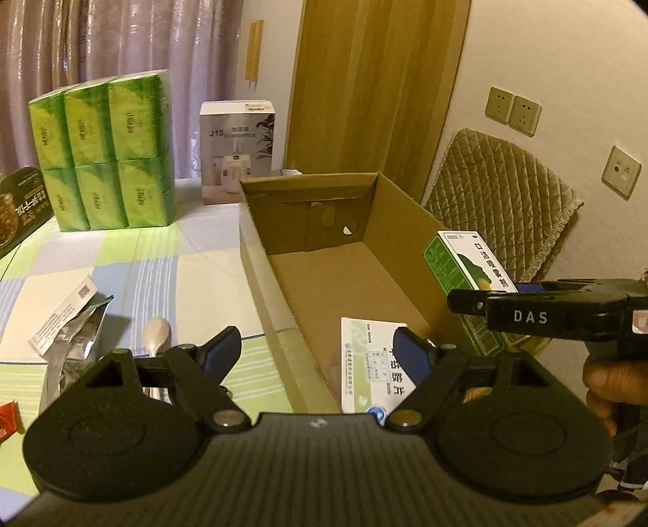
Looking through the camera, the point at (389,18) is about 55.3 cm away.
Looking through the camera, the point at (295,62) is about 56.9 cm away.
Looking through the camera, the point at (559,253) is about 56.1 cm away.
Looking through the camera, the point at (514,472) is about 3.7 cm away.
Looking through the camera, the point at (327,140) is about 71.8 cm away.
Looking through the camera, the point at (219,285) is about 39.6 cm away.
